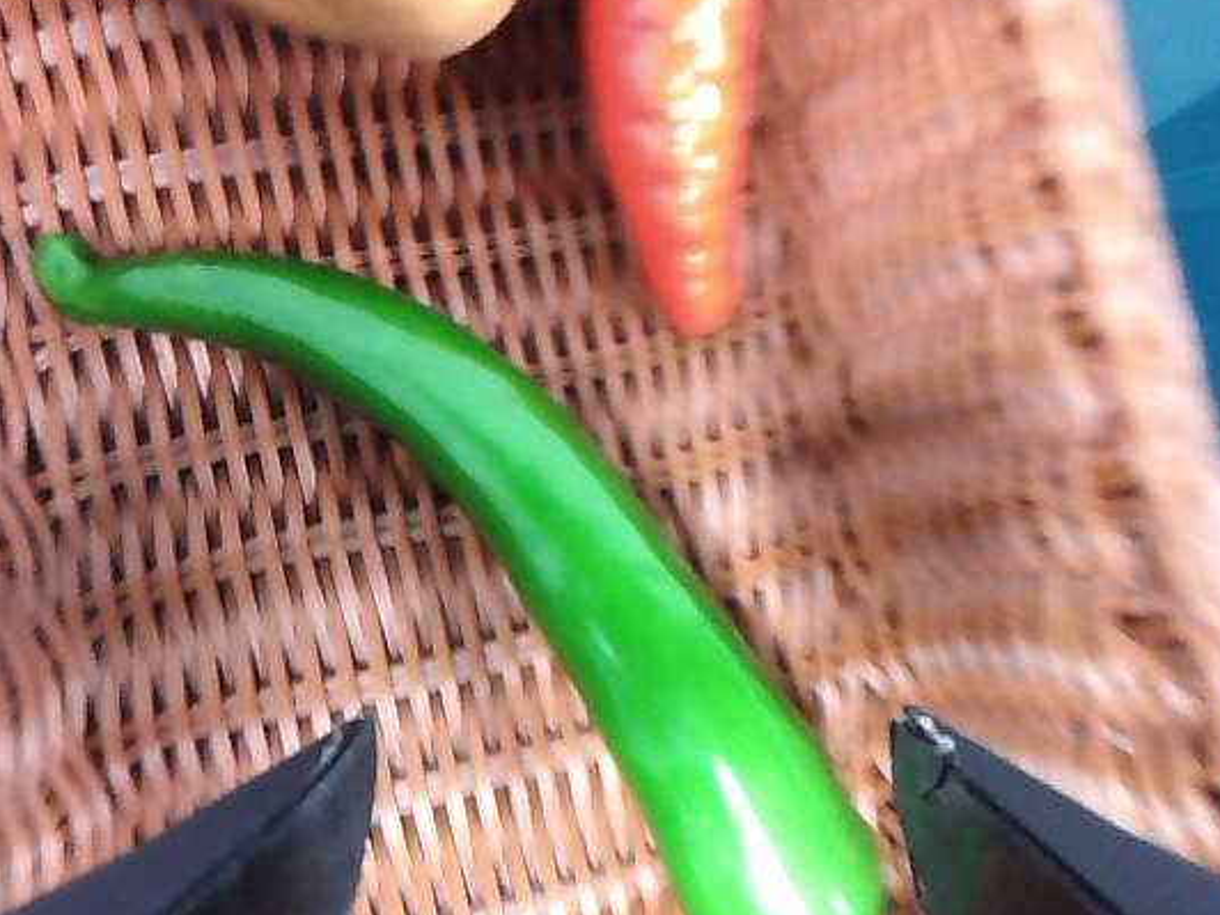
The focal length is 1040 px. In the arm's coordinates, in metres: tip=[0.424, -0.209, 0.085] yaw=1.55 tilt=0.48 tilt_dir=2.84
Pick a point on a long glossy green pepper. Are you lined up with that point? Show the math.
Long glossy green pepper: pixel (556, 537)
Where the gripper would land: (618, 759)
Offset right in the picture ≈ -0.010 m
Offset up in the picture ≈ 0.032 m
Picture right, in the arm's axes = (cos(yaw), sin(yaw)) = (cos(1.55), sin(1.55)) = (0.021, 1.000)
Picture up, in the arm's axes = (-sin(yaw), cos(yaw)) = (-1.000, 0.021)
Move = offset right * picture right + offset up * picture up = -0.010 * (0.021, 1.000) + 0.032 * (-1.000, 0.021) = (-0.032, -0.009) m
Goal = tip + move = (0.424, -0.209) + (-0.032, -0.009) = (0.392, -0.218) m
Length of the move = sqrt((-0.032)^2 + (-0.009)^2) = 0.033 m
Lined up (within 0.02 m)? 0.033 >= 0.02, so no
